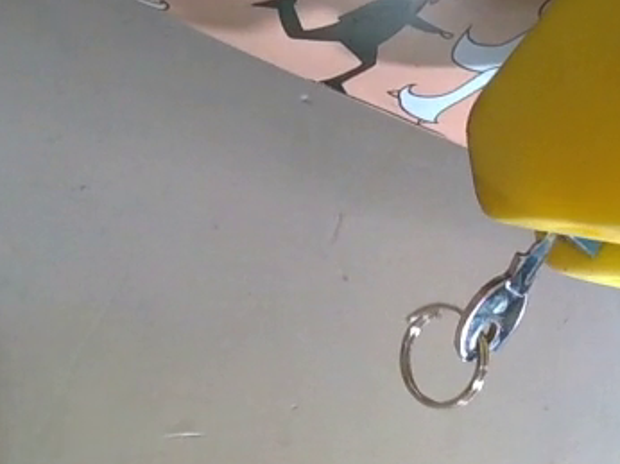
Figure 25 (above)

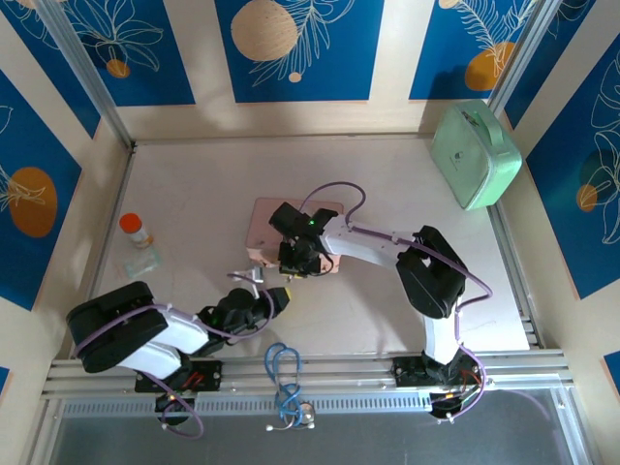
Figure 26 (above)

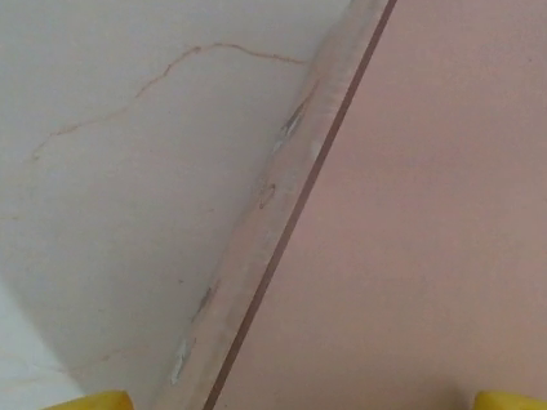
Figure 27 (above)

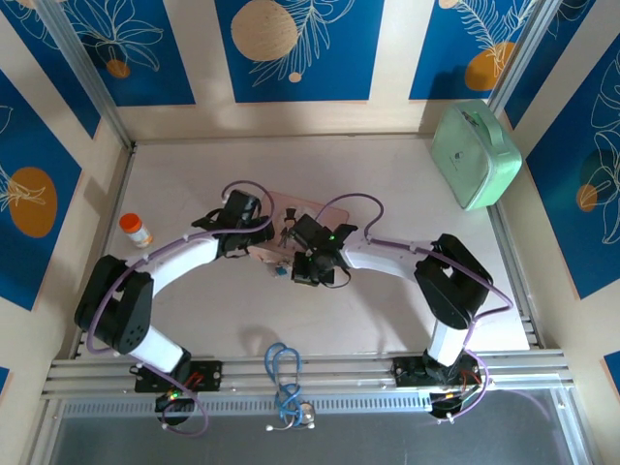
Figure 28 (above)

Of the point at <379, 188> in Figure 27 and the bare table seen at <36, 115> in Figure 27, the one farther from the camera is the bare table seen at <36, 115> in Figure 27.
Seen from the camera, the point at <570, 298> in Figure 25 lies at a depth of 19 cm.
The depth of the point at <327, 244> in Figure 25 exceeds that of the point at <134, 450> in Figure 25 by 4 cm.
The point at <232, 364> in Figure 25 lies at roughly 12 cm from the camera.
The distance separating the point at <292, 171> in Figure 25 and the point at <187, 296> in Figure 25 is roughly 4 cm.
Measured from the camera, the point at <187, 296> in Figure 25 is 11 cm away.
